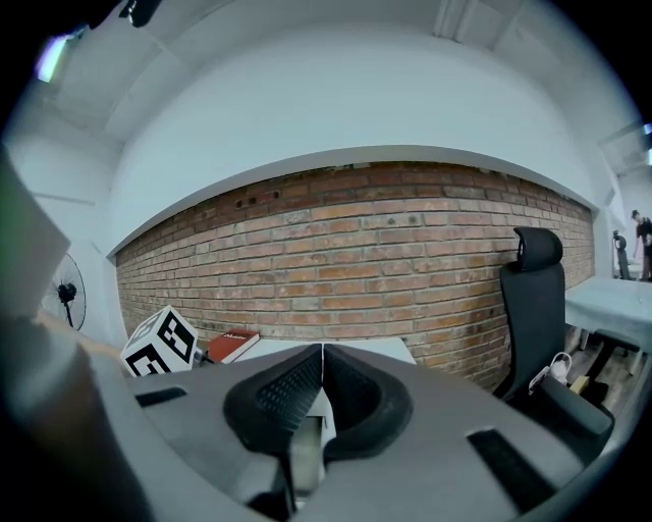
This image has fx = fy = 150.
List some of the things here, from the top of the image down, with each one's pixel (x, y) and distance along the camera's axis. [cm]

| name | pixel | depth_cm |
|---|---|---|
| red book | [225, 348] | 45.2 |
| white table | [393, 348] | 45.8 |

